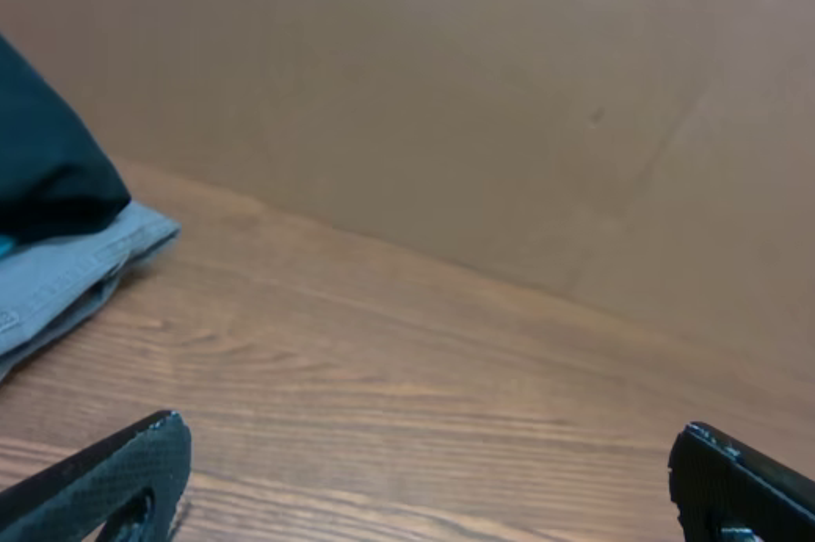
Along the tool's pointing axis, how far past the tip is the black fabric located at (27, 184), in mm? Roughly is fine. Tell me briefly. 187 mm along the approach axis.
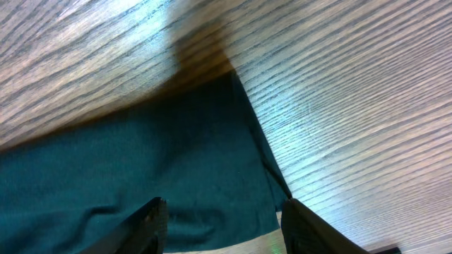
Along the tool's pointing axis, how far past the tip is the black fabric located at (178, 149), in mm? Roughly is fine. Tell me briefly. 69 mm along the approach axis.
